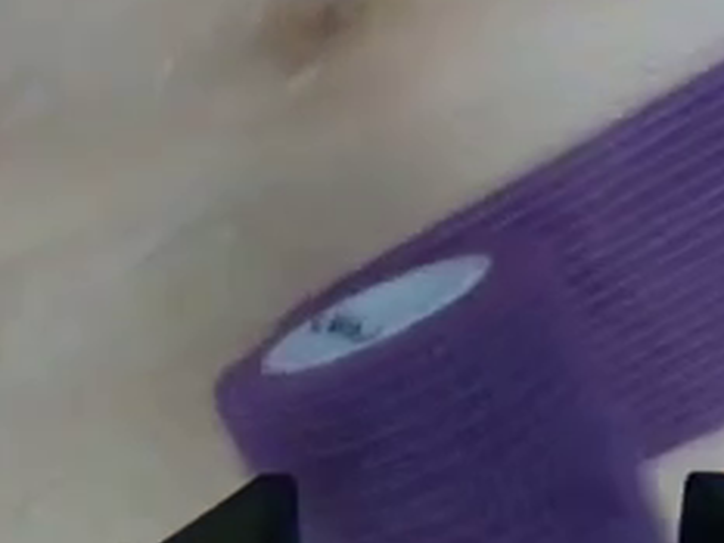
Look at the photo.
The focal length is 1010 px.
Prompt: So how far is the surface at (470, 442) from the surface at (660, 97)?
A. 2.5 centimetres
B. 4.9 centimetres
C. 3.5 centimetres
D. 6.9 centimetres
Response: D. 6.9 centimetres

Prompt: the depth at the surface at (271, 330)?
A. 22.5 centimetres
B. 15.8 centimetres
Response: B. 15.8 centimetres

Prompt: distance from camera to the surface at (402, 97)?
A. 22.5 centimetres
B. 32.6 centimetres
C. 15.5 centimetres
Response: C. 15.5 centimetres

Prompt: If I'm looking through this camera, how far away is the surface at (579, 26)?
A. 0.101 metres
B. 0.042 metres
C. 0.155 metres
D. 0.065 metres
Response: C. 0.155 metres

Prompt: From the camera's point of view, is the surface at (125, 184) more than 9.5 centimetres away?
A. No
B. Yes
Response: B. Yes

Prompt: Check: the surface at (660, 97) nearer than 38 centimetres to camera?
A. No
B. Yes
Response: B. Yes

